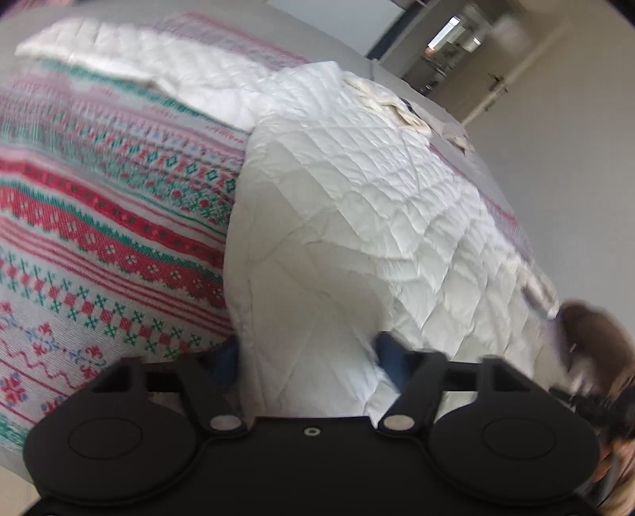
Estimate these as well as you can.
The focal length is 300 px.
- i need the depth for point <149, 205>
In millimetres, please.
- 180 millimetres
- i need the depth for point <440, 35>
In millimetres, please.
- 2699 millimetres
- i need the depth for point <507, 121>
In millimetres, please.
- 1581 millimetres
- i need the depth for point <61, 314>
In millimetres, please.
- 110 millimetres
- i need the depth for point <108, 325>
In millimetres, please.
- 125 millimetres
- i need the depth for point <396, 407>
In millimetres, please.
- 66 millimetres
